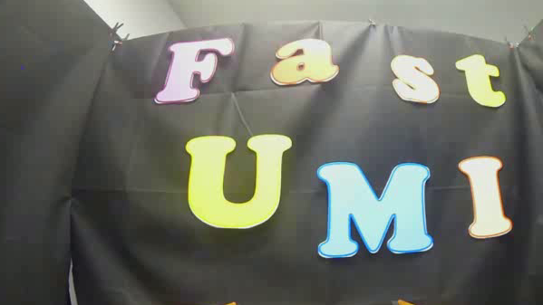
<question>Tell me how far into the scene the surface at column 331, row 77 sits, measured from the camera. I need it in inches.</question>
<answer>38.9</answer>
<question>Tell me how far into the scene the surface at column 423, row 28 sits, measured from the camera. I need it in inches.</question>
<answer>42.9</answer>
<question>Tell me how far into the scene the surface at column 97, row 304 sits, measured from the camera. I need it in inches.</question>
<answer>28.6</answer>
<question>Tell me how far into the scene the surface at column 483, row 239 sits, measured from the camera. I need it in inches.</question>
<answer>28.5</answer>
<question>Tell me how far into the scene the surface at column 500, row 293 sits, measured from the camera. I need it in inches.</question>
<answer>25.4</answer>
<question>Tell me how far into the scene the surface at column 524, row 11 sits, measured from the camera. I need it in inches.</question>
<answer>55.9</answer>
